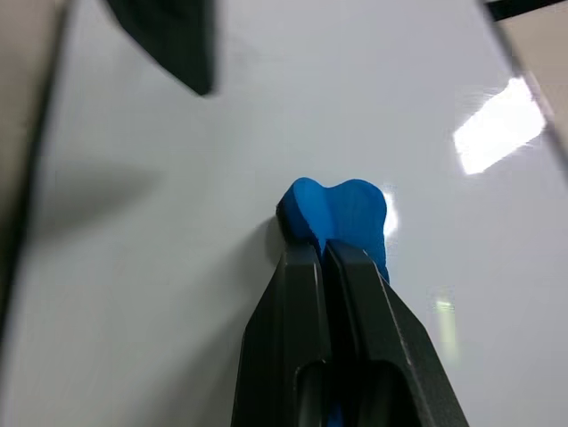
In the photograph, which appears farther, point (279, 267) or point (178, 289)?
point (178, 289)

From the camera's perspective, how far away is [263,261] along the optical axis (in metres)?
0.117

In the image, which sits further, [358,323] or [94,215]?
[94,215]

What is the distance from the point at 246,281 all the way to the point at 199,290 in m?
0.015

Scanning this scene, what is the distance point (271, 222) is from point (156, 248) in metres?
0.039

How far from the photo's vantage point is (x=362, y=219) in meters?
0.110

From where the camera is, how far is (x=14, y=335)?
9.6 cm

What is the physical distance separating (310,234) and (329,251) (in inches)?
0.58

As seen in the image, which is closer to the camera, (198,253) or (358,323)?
(358,323)

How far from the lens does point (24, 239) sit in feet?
0.359

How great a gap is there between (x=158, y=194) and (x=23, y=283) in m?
0.048

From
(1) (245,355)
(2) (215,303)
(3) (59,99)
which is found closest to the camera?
(1) (245,355)

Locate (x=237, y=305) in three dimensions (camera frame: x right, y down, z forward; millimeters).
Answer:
(-14, 28, 108)

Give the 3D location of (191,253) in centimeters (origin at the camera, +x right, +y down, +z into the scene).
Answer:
(-3.1, 1.3, 11.5)

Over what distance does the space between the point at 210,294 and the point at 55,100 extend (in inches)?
4.06

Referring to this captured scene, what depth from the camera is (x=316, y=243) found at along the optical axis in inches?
3.82

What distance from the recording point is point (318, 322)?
63 mm

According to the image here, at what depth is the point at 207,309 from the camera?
0.351 feet

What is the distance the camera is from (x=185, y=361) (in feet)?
0.320

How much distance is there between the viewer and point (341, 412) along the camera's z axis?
68mm

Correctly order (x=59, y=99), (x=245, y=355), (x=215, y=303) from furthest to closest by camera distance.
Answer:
(x=59, y=99), (x=215, y=303), (x=245, y=355)

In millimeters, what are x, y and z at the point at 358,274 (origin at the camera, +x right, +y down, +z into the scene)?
(15, 12, 72)
